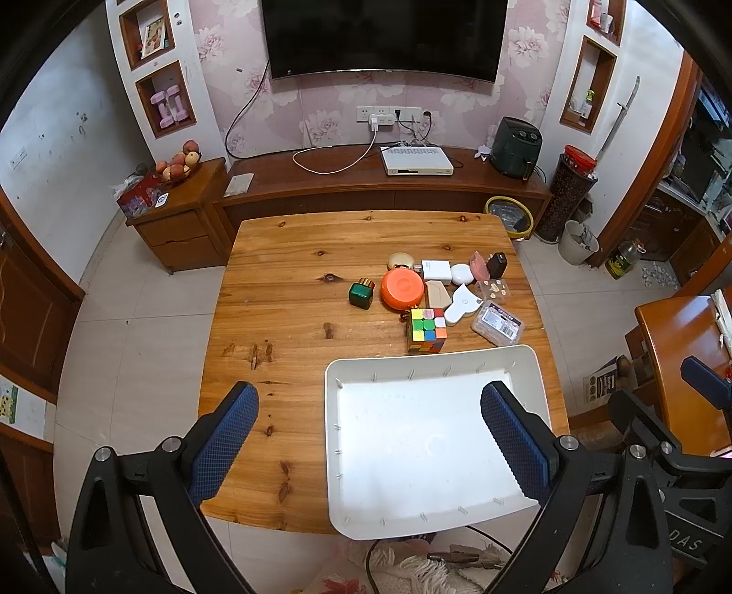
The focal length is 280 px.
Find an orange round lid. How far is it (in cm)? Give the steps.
Position in the image: (402, 287)
Edge pixels: (380, 289), (423, 289)
Span in pixels = 423 - 380 = 43 px
Real span ≈ 7.5 cm
Distance from the camera = focal length × real span / span in pixels = 280 × 7.5 / 43 = 48.8 cm
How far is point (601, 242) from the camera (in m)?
1.250
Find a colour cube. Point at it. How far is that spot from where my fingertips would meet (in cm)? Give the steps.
Where the fingertips would meet: at (366, 378), depth ≈ 13.1 cm
Colour cube: at (428, 328), depth ≈ 42.0 cm
Forward = object depth - fingertip depth = 42.0 - 13.1 = 28.9 cm
Right of the fingertips ≈ 9.3 cm
Down from the fingertips ≈ 0.0 cm
Distance = √(forward² + right² + down²) = √(28.9² + 9.3² + 0.0²) = 30.4 cm
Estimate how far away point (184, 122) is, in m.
0.975
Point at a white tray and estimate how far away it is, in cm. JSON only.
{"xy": [415, 460], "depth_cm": 36.6}
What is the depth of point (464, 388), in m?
0.423
